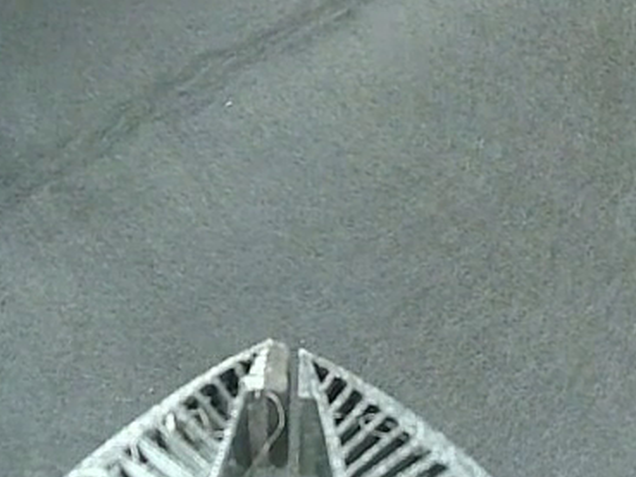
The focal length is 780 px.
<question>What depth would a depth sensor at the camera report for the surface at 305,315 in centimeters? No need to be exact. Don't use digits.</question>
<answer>twenty-six centimetres</answer>
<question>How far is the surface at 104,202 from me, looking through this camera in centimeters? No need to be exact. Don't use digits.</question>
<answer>twenty-seven centimetres</answer>
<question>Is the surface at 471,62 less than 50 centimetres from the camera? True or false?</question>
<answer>true</answer>
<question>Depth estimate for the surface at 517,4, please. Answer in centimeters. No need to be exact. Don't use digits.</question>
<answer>thirty-two centimetres</answer>
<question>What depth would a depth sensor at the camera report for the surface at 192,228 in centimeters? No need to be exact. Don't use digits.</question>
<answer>twenty-seven centimetres</answer>
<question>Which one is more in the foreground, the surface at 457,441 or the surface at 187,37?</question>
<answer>the surface at 457,441</answer>
